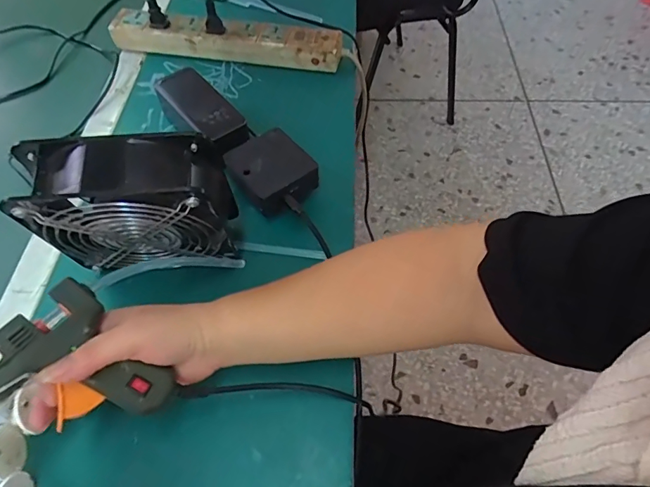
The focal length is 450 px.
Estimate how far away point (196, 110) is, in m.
0.499
